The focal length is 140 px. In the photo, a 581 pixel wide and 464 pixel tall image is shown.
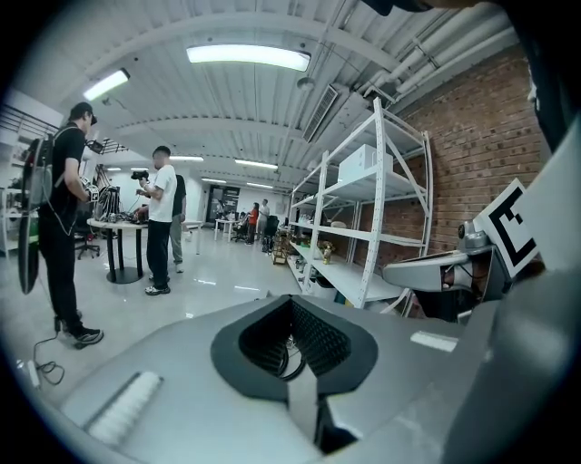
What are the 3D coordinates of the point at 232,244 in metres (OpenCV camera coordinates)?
(-1.967, 0.493, 4.466)

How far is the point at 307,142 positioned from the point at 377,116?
1.911 m

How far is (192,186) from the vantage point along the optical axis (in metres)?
4.783

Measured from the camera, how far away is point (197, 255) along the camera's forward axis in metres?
2.707

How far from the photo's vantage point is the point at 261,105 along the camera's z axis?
181.3cm

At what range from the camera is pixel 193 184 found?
478.6cm

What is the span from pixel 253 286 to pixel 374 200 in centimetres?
200.3

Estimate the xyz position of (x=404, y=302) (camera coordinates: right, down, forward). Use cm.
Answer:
(103.0, 65.7, 94.1)

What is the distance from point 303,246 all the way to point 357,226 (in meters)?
1.078

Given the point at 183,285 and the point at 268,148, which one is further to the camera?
the point at 268,148

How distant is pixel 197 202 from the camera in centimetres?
496.4

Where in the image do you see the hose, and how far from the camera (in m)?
[291,356], 0.851 m

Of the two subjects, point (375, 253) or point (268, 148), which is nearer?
point (375, 253)

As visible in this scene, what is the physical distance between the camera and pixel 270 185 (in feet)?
18.038

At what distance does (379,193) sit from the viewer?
0.686 metres

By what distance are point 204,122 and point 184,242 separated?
318.9 centimetres

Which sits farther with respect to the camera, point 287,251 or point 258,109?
point 287,251

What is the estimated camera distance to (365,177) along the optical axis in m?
0.836
